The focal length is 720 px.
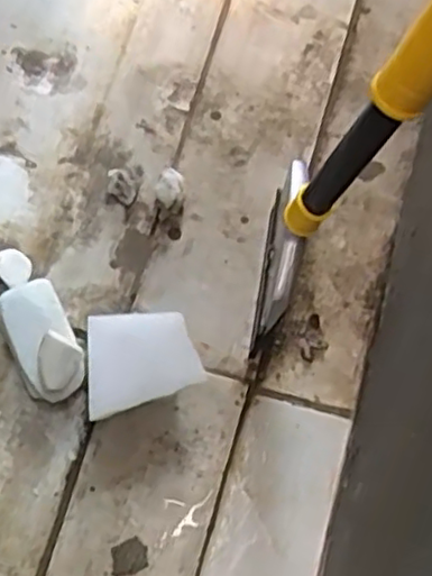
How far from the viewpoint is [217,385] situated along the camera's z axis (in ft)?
1.507

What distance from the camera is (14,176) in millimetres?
507

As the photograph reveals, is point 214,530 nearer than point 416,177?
Yes

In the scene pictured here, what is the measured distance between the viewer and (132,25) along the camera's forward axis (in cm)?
56.0

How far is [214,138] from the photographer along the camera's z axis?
52.5 cm

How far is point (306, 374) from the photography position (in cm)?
47.8

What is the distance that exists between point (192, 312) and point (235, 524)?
139 mm

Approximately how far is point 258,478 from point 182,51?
315mm

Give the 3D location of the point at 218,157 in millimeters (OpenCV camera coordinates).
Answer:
(0, -90, 522)

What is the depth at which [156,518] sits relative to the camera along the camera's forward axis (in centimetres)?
42.6

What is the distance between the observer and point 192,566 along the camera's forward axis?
41.8 cm

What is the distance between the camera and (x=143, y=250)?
19.41 inches

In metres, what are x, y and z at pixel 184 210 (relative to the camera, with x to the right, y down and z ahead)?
(-0.022, -0.052, 0.501)

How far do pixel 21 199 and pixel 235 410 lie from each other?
0.208m

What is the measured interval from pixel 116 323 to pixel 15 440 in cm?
9.9

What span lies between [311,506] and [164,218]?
213mm

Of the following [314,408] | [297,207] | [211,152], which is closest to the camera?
[297,207]

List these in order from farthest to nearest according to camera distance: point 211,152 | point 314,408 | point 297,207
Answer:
1. point 211,152
2. point 314,408
3. point 297,207

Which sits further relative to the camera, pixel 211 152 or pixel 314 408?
pixel 211 152

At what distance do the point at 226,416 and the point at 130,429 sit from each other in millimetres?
61

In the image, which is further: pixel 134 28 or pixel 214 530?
pixel 134 28

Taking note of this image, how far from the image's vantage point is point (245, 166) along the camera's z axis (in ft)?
1.703

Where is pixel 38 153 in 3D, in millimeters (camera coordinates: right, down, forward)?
(-127, -95, 516)
